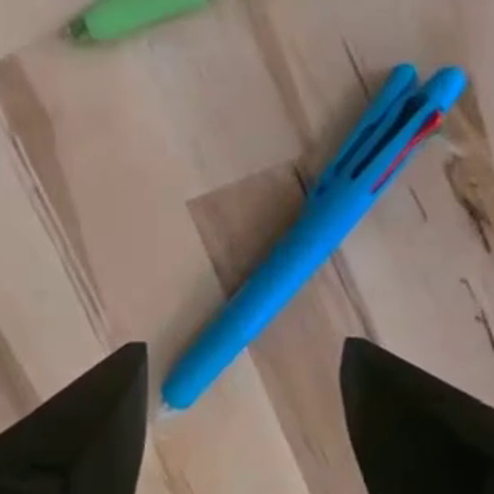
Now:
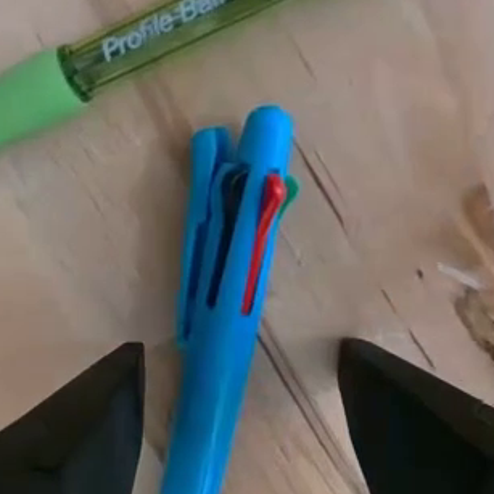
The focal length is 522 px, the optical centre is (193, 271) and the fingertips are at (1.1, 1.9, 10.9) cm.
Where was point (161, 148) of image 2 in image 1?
[251, 41]
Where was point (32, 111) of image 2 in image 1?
[172, 2]
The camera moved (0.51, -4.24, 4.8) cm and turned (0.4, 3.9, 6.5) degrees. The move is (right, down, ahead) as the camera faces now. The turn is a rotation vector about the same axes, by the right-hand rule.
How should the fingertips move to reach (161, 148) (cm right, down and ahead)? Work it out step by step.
Same point in image 1: (251, 41)
Lens distortion: small
Without the rotation = (251, 41) rotated by (-0.4, -3.9, -6.5) degrees = (189, 43)
Disparity in y = 43 - 148 = -105 px
Pixels from centre = 43 - 271 = -228 px
Depth = (focal length * move down - pixels from centre * move ahead) / disparity = (522 * (-4.24) - (-228) * 4.8) / (-105) = (-2213.28 - (-1094.4)) / (-105) = -1118.88 / (-105) = 10.7 cm
Right of the camera = (x - centre x) * depth / focal length = (161 - 193) * 10.7 / 522 = -0.7 cm
Down from the camera = (y - centre y) * depth / focal length = (148 - 271) * 10.7 / 522 = -2.5 cm
From the fingertips = (right, down, depth) - fingertips = (-0.7, -2.5, 10.7) - (1.1, 1.9, 10.9) = (-1.8, -4.4, -0.2) cm
If I closed now, would that point be between the fingertips? no
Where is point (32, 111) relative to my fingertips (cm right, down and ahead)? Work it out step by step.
Same point in image 1: (172, 2)
Lens distortion: small
Without the rotation = (172, 2) rotated by (-0.4, -3.9, -6.5) degrees = (106, 11)
Disparity in y = 11 - 111 = -100 px
Pixels from centre = 11 - 271 = -260 px
Depth = (focal length * move down - pixels from centre * move ahead) / disparity = (522 * (-4.24) - (-260) * 4.8) / (-100) = (-2213.28 - (-1248)) / (-100) = -965.28 / (-100) = 9.7 cm
Right of the camera = (x - centre x) * depth / focal length = (32 - 193) * 9.7 / 522 = -3.0 cm
Down from the camera = (y - centre y) * depth / focal length = (111 - 271) * 9.7 / 522 = -3.0 cm
From the fingertips = (right, down, depth) - fingertips = (-3.0, -3.0, 9.7) - (1.1, 1.9, 10.9) = (-4.1, -4.9, -1.2) cm
If I closed now, would that point be between the fingertips? no
